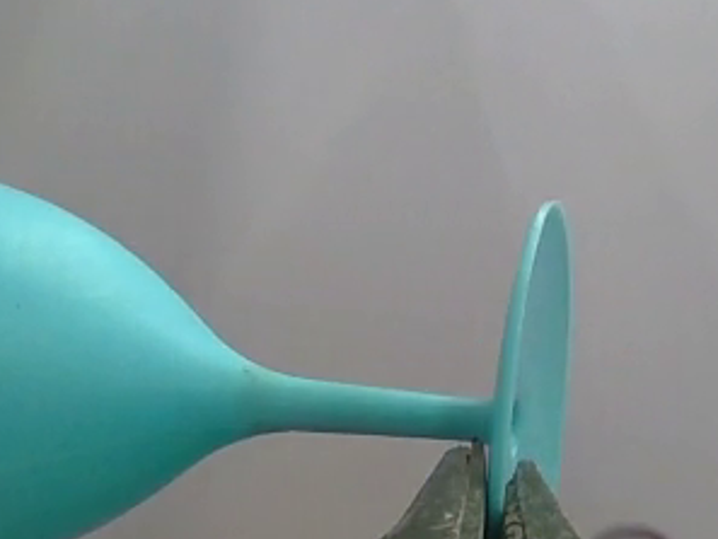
Estimate the true distance between the spot at [3, 27] and the spot at [322, 532]. A rough figure will do.
Answer:
0.49 m
What's the depth to the spot at [252, 530]? A rough figure will do.
Answer:
0.87 m
What distance is the spot at [271, 356] from the camera at? A rough figure will do.
Answer:
0.84 m
How far does the spot at [322, 532] lie from the point of view of this shot? A rough figure will do.
Answer:
0.86 m
Give the depth of the spot at [363, 20] relative to the camera. A rough figure will do.
Answer:
0.79 m
Guess how far the spot at [218, 325] is from the lens. A rough figure will do.
Answer:
0.85 m
How far from the camera would you say the spot at [100, 194] is? A rough figure will do.
Answer:
0.86 m
How far from the camera would you say the spot at [3, 27] is? A rough figure will do.
Answer:
0.80 m
